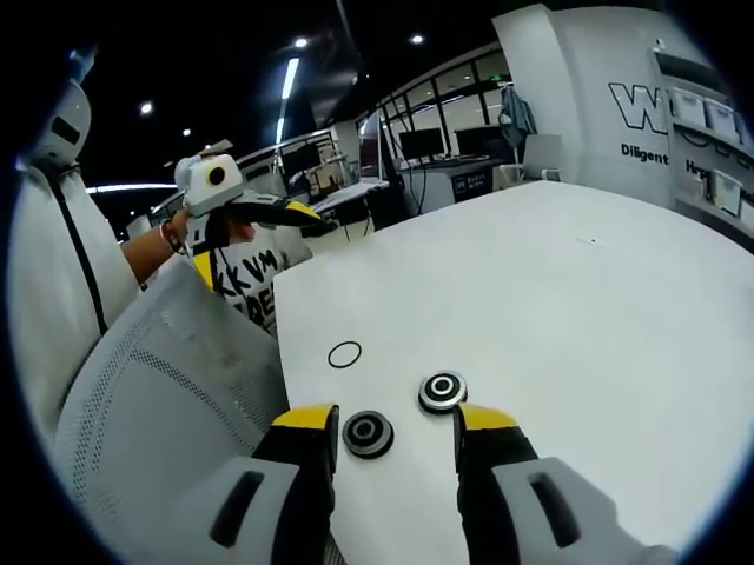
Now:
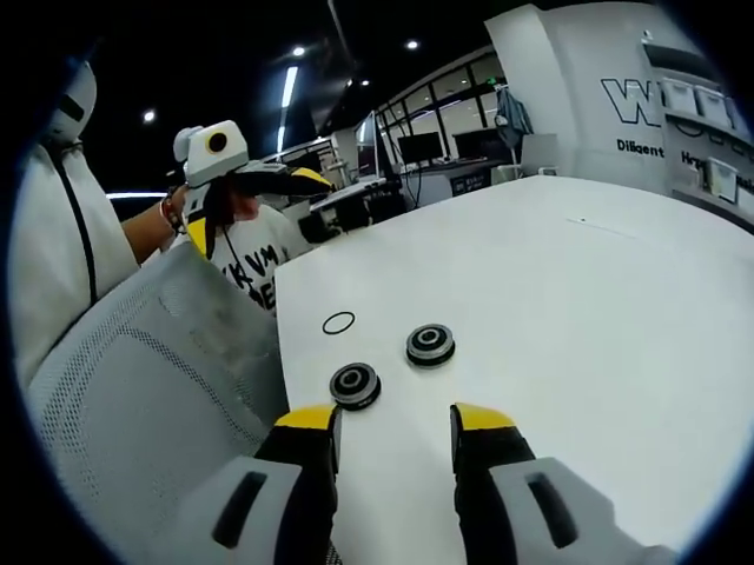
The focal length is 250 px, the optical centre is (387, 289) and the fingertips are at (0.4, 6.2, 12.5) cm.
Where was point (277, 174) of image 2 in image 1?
[272, 206]
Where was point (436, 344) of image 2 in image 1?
[448, 394]
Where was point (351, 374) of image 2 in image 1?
[364, 425]
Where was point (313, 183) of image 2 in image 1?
[307, 216]
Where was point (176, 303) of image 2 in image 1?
[180, 323]
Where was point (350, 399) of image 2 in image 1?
[364, 451]
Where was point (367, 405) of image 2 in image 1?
[380, 455]
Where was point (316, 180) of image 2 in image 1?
[309, 214]
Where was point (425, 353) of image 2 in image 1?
[437, 403]
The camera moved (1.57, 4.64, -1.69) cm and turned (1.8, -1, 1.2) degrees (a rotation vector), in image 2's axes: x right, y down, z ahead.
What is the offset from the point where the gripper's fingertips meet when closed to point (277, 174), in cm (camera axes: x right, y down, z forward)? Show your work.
In image 1: (272, 206)
Lens distortion: too large to triangulate
Depth ≈ 23.1 cm
Right of the camera ≈ -12.0 cm
Down from the camera ≈ -12.4 cm
Offset = (right, down, depth) - fingertips = (-12.0, -12.4, 23.1) - (0.4, 6.2, 12.5) = (-12.4, -18.6, 10.6) cm
Is that point where the fingertips would close? no
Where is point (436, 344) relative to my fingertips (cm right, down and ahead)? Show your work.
In image 1: (448, 394)
Lens distortion: too large to triangulate
Depth ≈ 20.6 cm
Right of the camera ≈ 4.1 cm
Down from the camera ≈ 4.7 cm
Offset = (right, down, depth) - fingertips = (4.1, 4.7, 20.6) - (0.4, 6.2, 12.5) = (3.7, -1.5, 8.1) cm
Is that point where the fingertips would close? no
